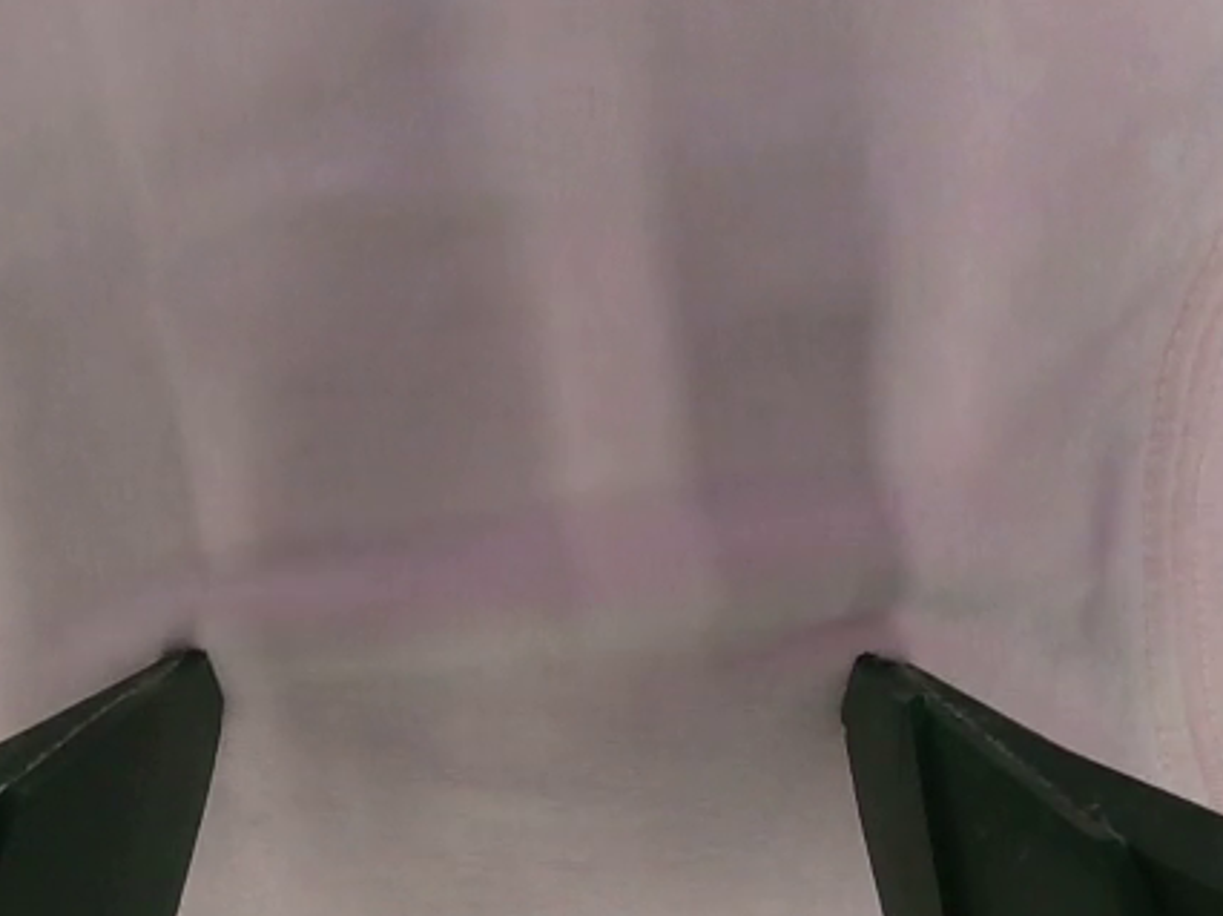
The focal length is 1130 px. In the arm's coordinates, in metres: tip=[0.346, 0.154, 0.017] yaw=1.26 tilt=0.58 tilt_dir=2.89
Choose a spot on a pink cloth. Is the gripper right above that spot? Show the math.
Pink cloth: pixel (538, 311)
Going straight down, the gripper lands at: (534, 675)
Offset right in the image ≈ 0.000 m
Offset up in the image ≈ 0.049 m
Image right, in the arm's axes = (cos(yaw), sin(yaw)) = (cos(1.26), sin(1.26)) = (0.306, 0.952)
Image up, in the arm's axes = (-sin(yaw), cos(yaw)) = (-0.952, 0.306)
Move = offset right · image right + offset up · image up = 0.000 · (0.306, 0.952) + 0.049 · (-0.952, 0.306) = (-0.047, 0.015) m
New position = tip + move = (0.346, 0.154) + (-0.047, 0.015) = (0.299, 0.169) m
Length of the move = √((-0.047)² + 0.015²) = 0.049 m
Lined up (within 0.02 m)? 0.049 ≥ 0.02, so no
